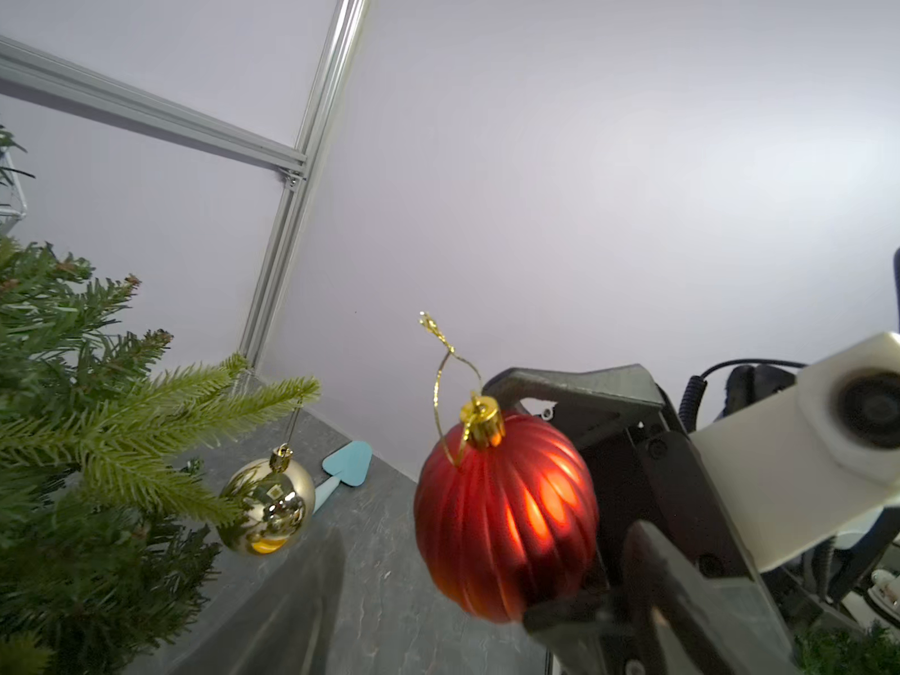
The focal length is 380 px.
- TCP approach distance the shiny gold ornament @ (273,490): 0.113 metres.
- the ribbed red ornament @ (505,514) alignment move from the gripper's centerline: 0.007 metres right / 0.012 metres up.
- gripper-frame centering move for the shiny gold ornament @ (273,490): 0.130 metres left / 0.107 metres down.
